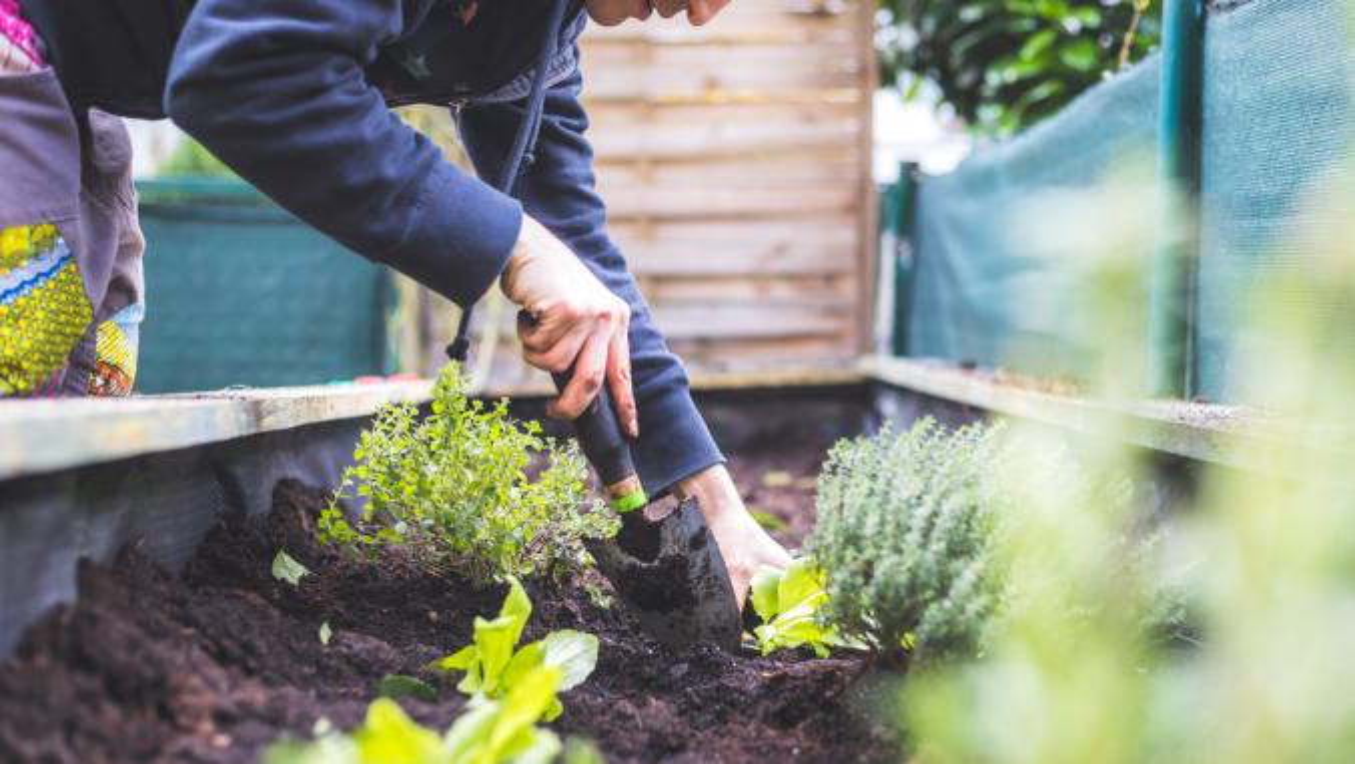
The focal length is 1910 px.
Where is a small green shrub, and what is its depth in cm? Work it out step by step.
Location: (468, 492)
Endpoints: (347, 470), (616, 520)
Size in the image = sqrt((616 - 347)^2 + (520 - 470)^2) = 274 px
True size ≈ 21.2 cm
Depth = focal length * true size / size in the image = 1910 * 21.2 / 274 = 147.8 cm
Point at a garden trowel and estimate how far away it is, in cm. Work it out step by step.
Location: (656, 548)
Endpoints: (562, 375), (730, 650)
Size in the image = sqrt((730 - 562)^2 + (650 - 375)^2) = 322 px
True size ≈ 24.9 cm
Depth = focal length * true size / size in the image = 1910 * 24.9 / 322 = 147.7 cm
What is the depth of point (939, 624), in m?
1.194
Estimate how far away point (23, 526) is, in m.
1.118
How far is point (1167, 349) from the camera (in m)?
1.907
